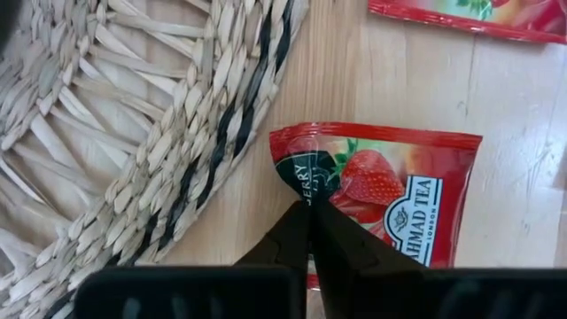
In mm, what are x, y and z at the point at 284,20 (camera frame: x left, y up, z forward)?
(0, 41, 83)

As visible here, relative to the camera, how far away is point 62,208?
0.265ft

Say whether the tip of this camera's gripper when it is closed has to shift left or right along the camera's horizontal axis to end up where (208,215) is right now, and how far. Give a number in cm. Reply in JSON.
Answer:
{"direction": "left", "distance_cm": 3.3}

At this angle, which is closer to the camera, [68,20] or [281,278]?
[281,278]

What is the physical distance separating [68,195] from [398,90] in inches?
3.97

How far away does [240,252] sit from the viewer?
0.090 metres

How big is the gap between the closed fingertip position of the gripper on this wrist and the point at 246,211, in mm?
31

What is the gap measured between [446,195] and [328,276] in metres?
0.045

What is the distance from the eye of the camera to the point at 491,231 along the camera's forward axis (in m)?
0.099

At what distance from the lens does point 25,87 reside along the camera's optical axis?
0.081 metres

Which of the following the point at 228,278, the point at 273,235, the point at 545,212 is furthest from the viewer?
the point at 545,212

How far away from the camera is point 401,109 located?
0.088 m

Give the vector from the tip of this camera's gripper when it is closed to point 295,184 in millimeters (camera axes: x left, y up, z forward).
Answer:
(7, 12, -22)

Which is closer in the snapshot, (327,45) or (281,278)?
(281,278)

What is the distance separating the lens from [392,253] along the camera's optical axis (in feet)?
0.210

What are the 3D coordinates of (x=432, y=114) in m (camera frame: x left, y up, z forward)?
(-0.046, 0.015, 0.089)

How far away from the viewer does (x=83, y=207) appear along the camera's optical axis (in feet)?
0.263

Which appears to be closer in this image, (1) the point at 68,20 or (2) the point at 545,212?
(1) the point at 68,20

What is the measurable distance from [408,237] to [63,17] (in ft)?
0.395

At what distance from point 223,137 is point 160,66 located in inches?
1.08

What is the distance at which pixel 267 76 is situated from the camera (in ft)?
0.274

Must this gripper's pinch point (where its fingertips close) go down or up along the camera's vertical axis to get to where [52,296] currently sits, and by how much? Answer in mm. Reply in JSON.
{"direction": "down", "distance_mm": 22}

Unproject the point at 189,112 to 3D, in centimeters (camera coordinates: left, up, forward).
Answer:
(2.8, 1.5, 8.4)

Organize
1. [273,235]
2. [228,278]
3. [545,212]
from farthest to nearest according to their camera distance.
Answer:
[545,212] > [273,235] > [228,278]

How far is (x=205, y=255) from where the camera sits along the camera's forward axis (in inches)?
3.54

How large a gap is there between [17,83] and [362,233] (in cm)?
10.5
